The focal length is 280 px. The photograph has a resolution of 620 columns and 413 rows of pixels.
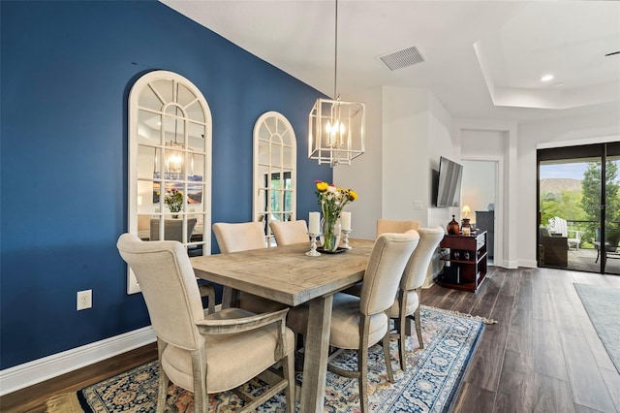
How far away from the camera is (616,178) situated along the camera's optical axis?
4.91 m

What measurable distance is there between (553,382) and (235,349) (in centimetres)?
212

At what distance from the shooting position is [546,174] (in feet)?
18.2

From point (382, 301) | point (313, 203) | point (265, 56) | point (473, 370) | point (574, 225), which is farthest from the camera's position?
point (574, 225)

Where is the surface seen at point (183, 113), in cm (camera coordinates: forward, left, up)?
(267, 119, 87)

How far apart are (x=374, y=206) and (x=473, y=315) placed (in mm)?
1882

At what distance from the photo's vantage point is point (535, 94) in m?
4.79

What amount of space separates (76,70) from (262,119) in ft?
5.85

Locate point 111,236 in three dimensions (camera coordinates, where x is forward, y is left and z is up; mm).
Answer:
(2172, 1521, -227)

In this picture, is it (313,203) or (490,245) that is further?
(490,245)

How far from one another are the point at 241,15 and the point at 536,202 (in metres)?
5.98

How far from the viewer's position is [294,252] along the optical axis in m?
2.26

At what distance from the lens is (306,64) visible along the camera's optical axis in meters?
3.55

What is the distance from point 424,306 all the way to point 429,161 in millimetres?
2017

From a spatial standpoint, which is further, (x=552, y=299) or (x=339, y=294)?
(x=552, y=299)

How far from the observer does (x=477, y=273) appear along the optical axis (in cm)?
414

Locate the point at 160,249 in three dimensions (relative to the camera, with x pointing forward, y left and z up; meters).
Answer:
(1.08, 0.57, -0.16)

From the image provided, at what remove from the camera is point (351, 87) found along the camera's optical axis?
4211 millimetres

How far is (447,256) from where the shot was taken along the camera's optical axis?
14.4 ft

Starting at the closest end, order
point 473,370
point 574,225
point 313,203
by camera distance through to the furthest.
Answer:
point 473,370
point 313,203
point 574,225

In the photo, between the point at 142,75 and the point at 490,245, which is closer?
the point at 142,75

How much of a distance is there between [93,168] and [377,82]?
352 cm

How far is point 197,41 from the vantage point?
109 inches
